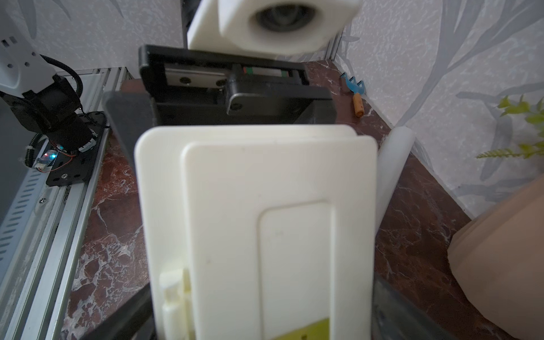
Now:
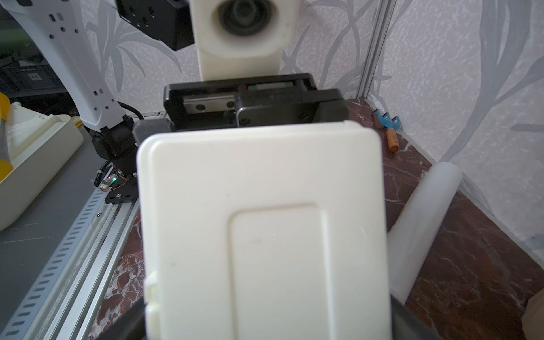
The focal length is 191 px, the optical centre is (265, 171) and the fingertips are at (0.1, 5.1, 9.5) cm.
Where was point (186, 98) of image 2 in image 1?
[168, 66]
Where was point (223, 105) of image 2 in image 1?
[212, 82]
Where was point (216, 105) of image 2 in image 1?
[204, 80]
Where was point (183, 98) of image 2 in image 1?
[164, 65]
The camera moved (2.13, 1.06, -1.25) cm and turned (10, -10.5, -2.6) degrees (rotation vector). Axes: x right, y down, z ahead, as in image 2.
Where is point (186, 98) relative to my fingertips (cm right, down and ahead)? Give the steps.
Match in image 1: (168, 66)
Lens distortion: small
Corrected for the turn = (168, 66) rotated by (-10, 10.5, 2.6) degrees = (217, 108)
Shift in x = 217 − 186 = 31 px
Pixels from centre = 217 − 265 = -48 px
Depth = (focal length × move right − pixels from centre × move ahead) / shift = (191 × 2.13 − (-48) × (-1.25)) / 31 = (406.83 − 60) / 31 = 346.83 / 31 = 11.2 cm
Right of the camera ≈ -4.6 cm
Down from the camera ≈ -4.0 cm
From the fingertips = (right, down, depth) − fingertips = (-4.6, -4.0, 11.2) − (0.1, 5.1, 9.5) = (-4.7, -9.1, 1.7) cm
Would the fingertips close on that exact spot? no
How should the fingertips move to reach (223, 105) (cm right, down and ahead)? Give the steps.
Match in image 1: (212, 82)
Lens distortion: small
Corrected for the turn = (212, 82) rotated by (-10, 10.5, 2.6) degrees = (253, 121)
Shift in x = 253 − 223 = 30 px
Pixels from centre = 253 − 265 = -12 px
Depth = (focal length × move right − pixels from centre × move ahead) / shift = (191 × 2.13 − (-12) × (-1.25)) / 30 = (406.83 − 15) / 30 = 391.83 / 30 = 13.1 cm
Right of the camera ≈ -2.9 cm
Down from the camera ≈ -4.2 cm
From the fingertips = (right, down, depth) − fingertips = (-2.9, -4.2, 13.1) − (0.1, 5.1, 9.5) = (-3.0, -9.3, 3.6) cm
Would the fingertips close on that exact spot? no
